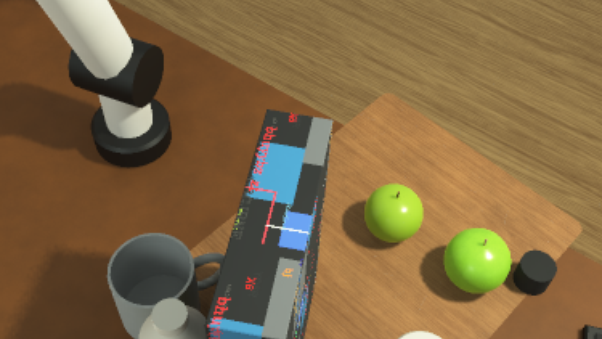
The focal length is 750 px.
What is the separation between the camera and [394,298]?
0.807 meters

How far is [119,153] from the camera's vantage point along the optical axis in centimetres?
87.4

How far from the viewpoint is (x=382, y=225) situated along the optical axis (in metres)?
0.811

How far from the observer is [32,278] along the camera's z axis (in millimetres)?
806

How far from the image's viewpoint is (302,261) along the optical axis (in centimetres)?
52.3

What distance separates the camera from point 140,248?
0.757 metres

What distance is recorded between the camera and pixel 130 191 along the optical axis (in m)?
0.879

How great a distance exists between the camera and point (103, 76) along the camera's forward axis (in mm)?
789
